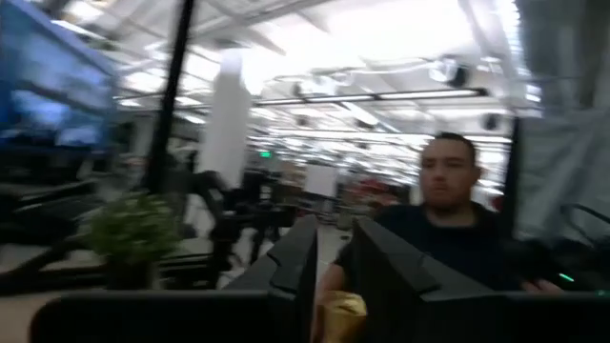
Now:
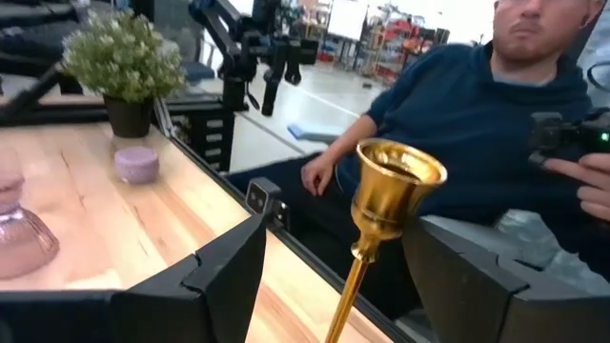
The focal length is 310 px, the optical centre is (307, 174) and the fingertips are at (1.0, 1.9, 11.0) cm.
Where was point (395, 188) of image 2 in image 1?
[345, 325]
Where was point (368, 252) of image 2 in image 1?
out of view
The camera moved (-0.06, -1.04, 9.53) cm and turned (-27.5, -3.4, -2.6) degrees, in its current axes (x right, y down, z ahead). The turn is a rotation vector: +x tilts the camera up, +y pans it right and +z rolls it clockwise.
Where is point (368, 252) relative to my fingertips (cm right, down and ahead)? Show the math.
In image 1: out of view, so can't triangulate
Depth ≈ 11.2 cm
Right of the camera = (x - centre x) · depth / focal length = (368 - 307) · 11.2 / 310 = 2.2 cm
Down from the camera = (y - centre y) · depth / focal length = (252 - 174) · 11.2 / 310 = 2.8 cm
From the fingertips = (right, down, depth) - fingertips = (2.2, 2.8, 11.2) - (1.0, 1.9, 11.0) = (1.2, 0.9, 0.2) cm
Between the fingers? yes
